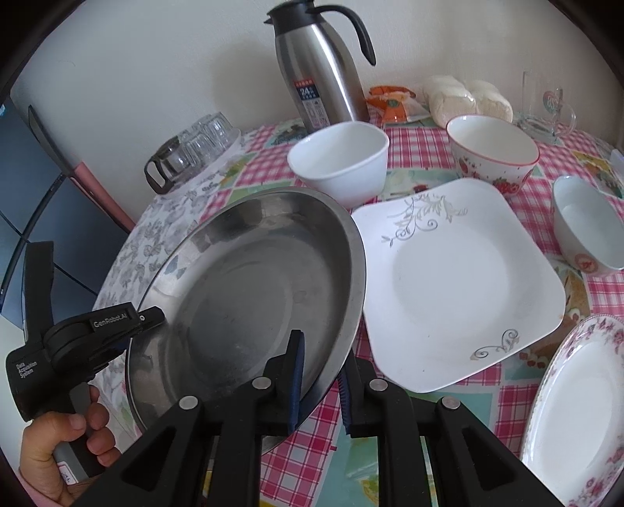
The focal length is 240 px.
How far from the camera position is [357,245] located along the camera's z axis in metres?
0.128

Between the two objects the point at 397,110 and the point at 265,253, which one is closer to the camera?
the point at 265,253

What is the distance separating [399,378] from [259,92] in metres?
0.649

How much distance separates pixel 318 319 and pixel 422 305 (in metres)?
0.088

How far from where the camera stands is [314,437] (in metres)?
0.154

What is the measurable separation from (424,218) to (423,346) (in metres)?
0.123

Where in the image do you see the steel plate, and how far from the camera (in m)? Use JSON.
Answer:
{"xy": [249, 296], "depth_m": 0.187}

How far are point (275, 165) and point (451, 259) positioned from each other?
31.3cm

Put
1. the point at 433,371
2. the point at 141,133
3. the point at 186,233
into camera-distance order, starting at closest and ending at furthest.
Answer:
the point at 433,371, the point at 186,233, the point at 141,133

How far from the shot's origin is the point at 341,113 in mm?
339

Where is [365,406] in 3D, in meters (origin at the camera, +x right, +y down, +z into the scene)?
(0.017, 0.045, 0.073)

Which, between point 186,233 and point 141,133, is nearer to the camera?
point 186,233

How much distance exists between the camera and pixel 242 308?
0.184m

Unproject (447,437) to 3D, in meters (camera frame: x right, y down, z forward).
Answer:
(0.039, 0.048, 0.051)

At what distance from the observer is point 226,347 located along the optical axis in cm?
17.1

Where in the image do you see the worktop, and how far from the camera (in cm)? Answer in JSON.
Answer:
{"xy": [358, 463], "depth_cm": 13.4}

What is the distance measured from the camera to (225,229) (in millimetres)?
222

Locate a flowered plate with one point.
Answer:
[577,409]

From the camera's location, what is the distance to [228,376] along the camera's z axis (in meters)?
0.155

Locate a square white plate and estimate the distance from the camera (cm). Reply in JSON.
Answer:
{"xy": [460, 280], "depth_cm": 17.5}

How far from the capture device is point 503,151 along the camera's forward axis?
20.4 centimetres
